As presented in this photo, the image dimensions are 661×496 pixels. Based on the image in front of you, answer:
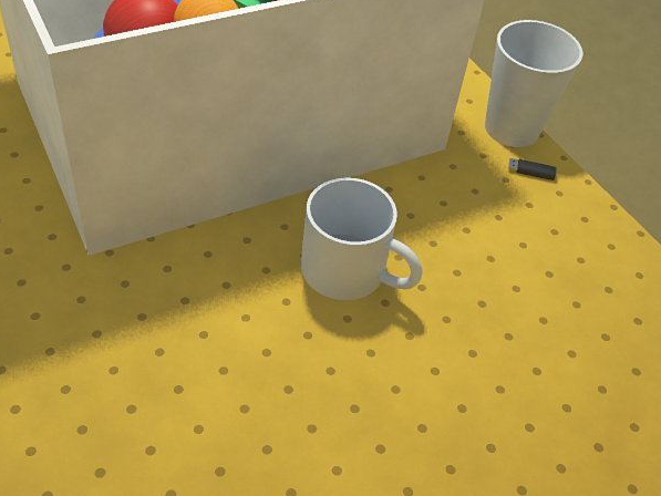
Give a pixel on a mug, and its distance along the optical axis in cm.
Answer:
[352,221], 77.0 cm

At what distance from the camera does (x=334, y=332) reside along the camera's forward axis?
716mm

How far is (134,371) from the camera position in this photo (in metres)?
0.674

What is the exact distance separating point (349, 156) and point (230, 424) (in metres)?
0.296

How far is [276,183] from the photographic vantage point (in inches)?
31.23

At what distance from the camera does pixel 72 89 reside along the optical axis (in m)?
0.609

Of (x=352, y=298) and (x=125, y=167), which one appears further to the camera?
(x=352, y=298)

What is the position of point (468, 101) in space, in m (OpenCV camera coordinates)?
(0.155, -0.164, 0.936)

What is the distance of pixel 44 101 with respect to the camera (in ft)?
2.268

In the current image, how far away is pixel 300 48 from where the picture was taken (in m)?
0.683

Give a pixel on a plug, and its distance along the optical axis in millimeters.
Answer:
[533, 168], 858 millimeters

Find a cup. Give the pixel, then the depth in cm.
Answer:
(525, 86), 82.1 cm

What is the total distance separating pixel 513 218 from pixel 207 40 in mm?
357

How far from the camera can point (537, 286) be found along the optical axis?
2.527 ft

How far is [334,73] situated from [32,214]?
308 millimetres

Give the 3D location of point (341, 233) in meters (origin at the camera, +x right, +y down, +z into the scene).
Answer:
(0.010, -0.014, 0.783)

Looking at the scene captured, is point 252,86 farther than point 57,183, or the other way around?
point 57,183

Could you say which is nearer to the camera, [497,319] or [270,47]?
[270,47]

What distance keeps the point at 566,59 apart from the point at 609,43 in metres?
1.652

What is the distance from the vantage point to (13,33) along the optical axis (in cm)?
76.4
